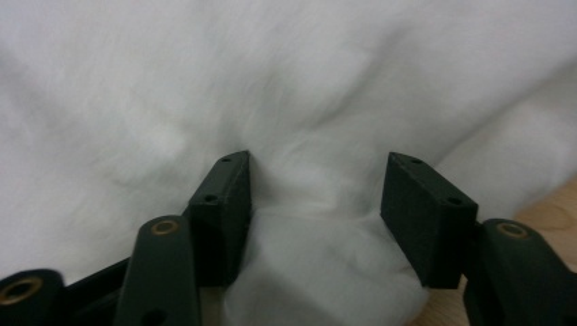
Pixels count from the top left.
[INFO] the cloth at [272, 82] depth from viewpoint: 4.9 inches
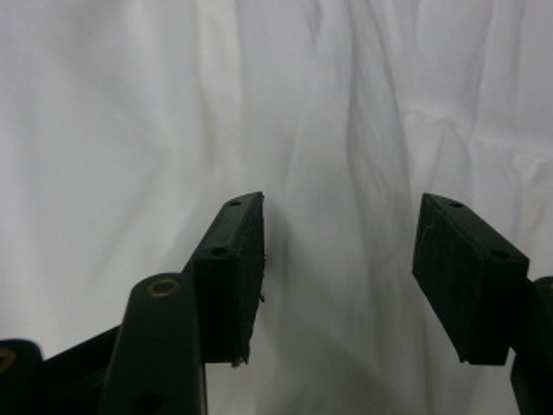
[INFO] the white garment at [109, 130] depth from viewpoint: 6.9 inches
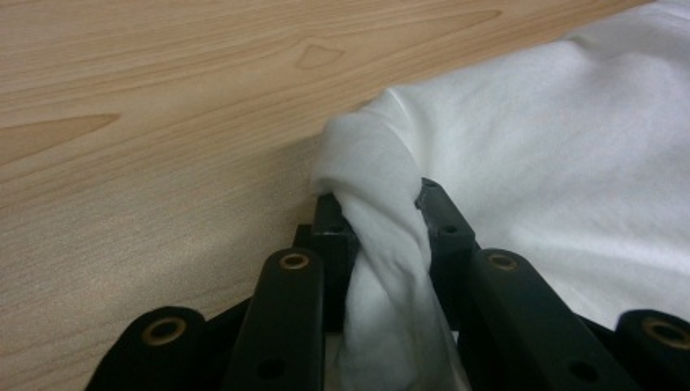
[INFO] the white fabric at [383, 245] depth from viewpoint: 3.2 inches
